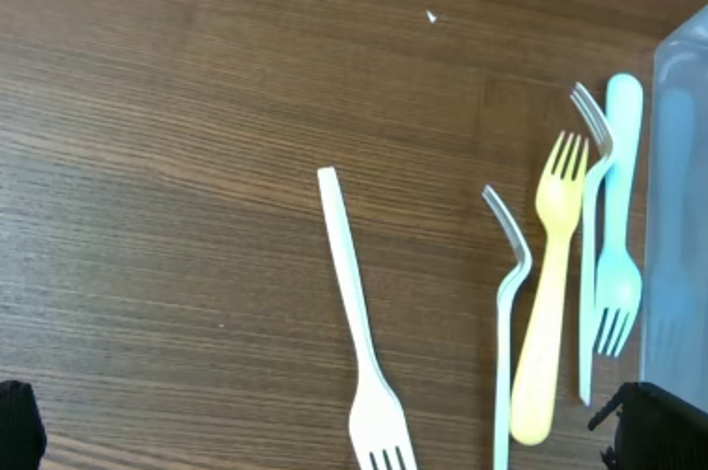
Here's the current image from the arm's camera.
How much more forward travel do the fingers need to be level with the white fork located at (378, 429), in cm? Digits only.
13.3

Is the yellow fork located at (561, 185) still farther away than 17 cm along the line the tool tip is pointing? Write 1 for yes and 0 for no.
1

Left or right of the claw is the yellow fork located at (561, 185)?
right

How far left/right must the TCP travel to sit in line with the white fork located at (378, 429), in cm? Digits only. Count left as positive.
-2.2

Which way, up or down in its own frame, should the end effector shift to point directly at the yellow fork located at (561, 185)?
down

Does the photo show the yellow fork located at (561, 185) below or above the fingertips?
above

